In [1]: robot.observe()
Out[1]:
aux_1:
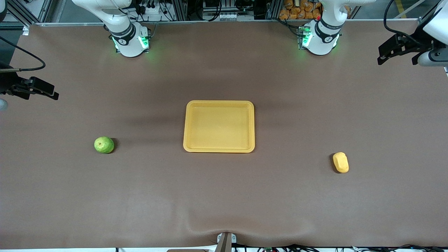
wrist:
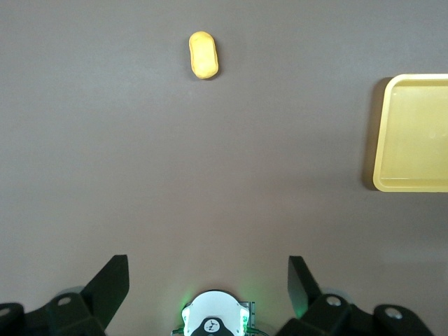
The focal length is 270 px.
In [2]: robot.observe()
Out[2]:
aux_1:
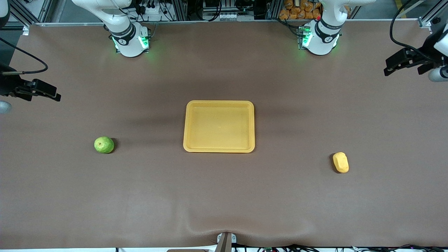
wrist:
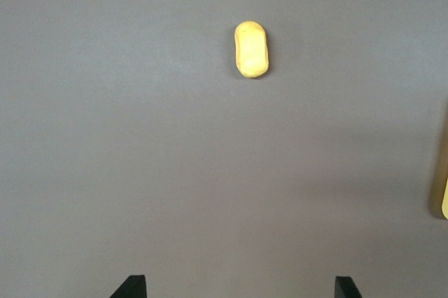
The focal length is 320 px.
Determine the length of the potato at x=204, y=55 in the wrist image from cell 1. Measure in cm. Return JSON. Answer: {"estimate_cm": 9.3}
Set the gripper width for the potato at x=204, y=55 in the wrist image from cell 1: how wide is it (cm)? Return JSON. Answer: {"estimate_cm": 5.5}
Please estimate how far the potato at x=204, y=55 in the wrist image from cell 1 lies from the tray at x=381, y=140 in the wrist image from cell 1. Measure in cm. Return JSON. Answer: {"estimate_cm": 43.2}
